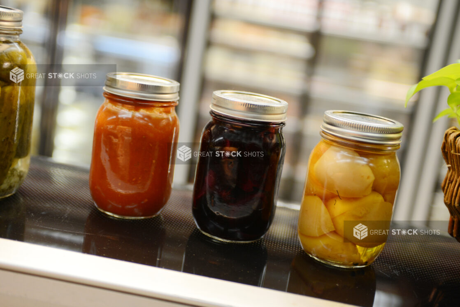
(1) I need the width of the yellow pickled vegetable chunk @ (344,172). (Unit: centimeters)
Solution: Probably around 5.1 cm.
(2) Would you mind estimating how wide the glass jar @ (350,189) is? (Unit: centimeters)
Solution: The glass jar @ (350,189): about 7.9 cm.
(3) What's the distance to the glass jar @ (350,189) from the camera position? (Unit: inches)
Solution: Depth: 20.6 in.
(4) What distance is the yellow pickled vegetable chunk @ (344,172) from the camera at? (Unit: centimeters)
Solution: I'd estimate 52.4 cm.
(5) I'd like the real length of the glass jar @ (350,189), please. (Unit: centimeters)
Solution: 13.3 cm, roughly.
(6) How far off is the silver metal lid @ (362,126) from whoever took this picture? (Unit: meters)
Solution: Close to 0.519 m.
